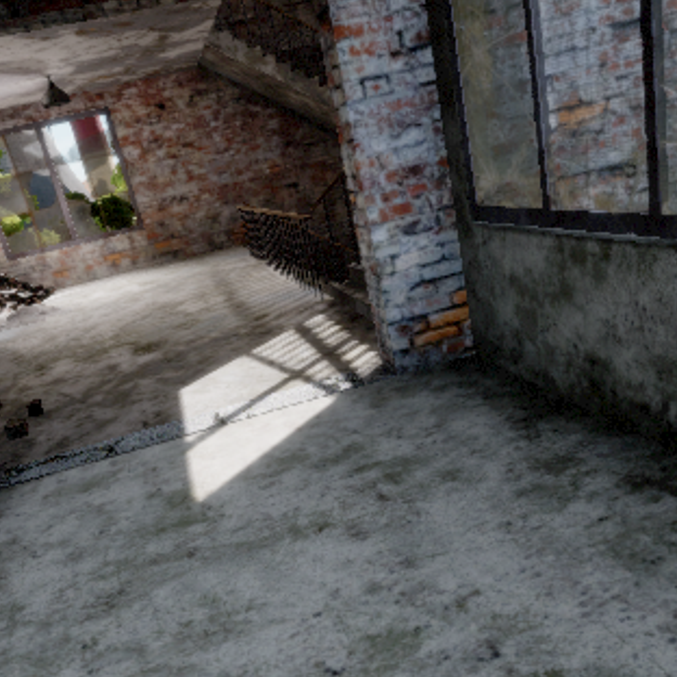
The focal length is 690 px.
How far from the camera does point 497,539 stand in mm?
2337

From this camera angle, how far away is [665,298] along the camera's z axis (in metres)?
2.54

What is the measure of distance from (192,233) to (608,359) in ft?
38.5

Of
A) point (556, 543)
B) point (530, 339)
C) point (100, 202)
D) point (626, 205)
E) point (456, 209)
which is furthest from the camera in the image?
point (100, 202)

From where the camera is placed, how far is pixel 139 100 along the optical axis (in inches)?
518

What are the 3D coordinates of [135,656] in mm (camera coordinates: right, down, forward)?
(-648, 1020, 2095)

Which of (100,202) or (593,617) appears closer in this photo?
(593,617)

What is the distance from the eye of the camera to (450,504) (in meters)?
2.63

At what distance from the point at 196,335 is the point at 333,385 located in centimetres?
267

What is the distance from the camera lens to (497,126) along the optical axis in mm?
4120

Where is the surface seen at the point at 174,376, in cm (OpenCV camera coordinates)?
(-126, 32, 531)

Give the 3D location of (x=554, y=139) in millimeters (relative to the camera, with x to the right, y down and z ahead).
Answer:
(1247, -1117, 4222)

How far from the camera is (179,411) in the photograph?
4.44m

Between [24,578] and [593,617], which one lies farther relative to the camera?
[24,578]

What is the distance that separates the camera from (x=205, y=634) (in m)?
2.13

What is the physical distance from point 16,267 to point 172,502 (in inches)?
450

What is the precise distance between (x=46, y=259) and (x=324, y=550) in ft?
40.1

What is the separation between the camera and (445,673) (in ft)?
5.80

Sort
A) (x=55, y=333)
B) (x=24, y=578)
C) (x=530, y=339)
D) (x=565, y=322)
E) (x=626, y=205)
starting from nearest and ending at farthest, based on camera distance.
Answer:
1. (x=24, y=578)
2. (x=565, y=322)
3. (x=530, y=339)
4. (x=626, y=205)
5. (x=55, y=333)

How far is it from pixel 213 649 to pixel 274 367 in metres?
3.00

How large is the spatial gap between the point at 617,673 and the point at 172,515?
6.51 feet

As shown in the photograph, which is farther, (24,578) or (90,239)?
(90,239)

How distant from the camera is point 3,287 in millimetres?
12020
